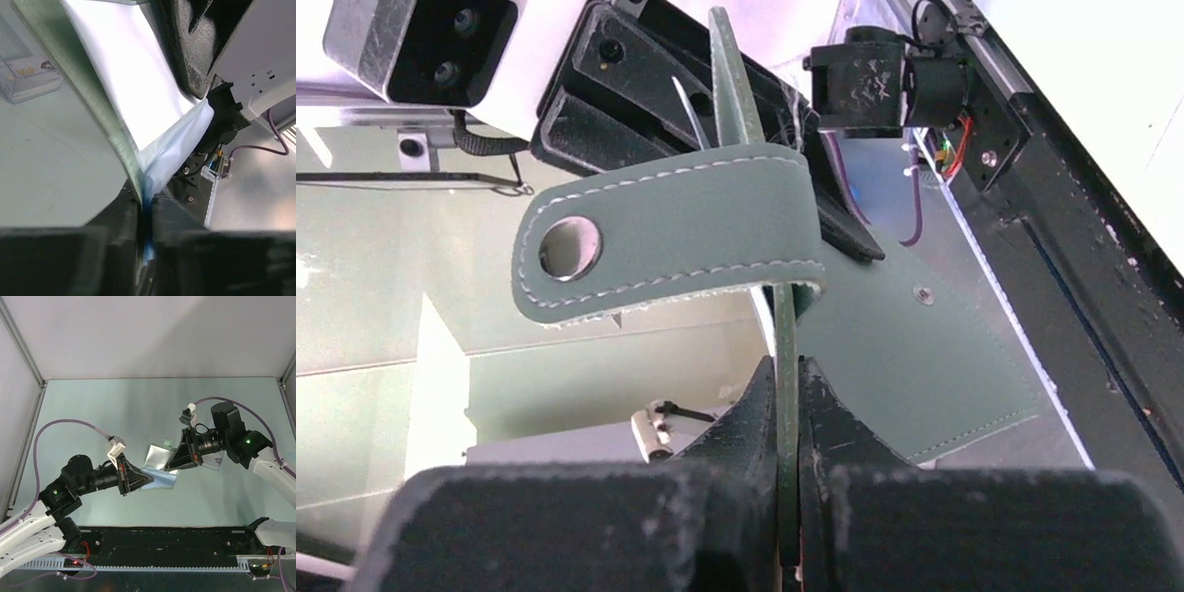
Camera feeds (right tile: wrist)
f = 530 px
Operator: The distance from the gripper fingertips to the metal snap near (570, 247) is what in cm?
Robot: 7.8
